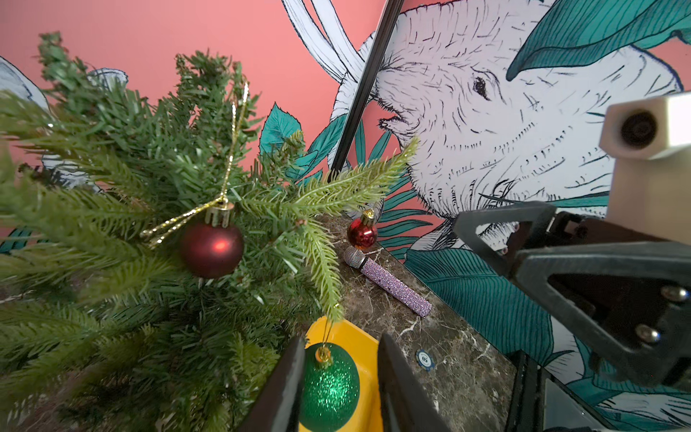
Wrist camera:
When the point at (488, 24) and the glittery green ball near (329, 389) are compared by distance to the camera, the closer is the glittery green ball near (329, 389).
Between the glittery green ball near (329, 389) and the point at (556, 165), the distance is 61.1 cm.
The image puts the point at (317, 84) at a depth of 66.9 cm.
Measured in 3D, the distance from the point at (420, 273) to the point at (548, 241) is 61.2 cm.
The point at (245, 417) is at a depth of 6.1 cm.
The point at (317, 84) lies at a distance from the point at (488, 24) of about 42.2 cm.
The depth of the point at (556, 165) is 50.9 cm.
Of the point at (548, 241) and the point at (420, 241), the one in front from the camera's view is the point at (548, 241).
